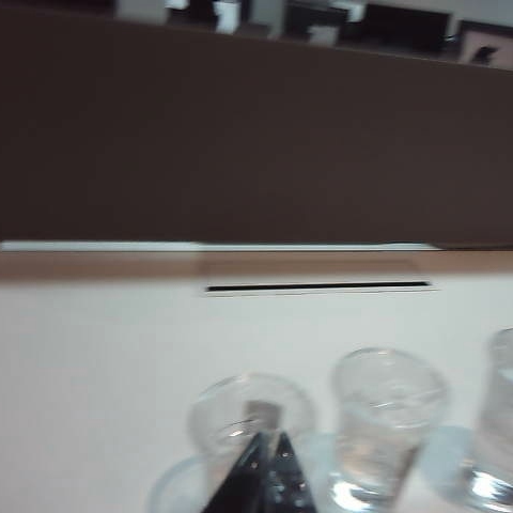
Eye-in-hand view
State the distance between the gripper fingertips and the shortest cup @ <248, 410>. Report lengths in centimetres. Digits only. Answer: 29.3
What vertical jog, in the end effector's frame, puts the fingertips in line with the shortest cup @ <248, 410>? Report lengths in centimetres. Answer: down by 20.4
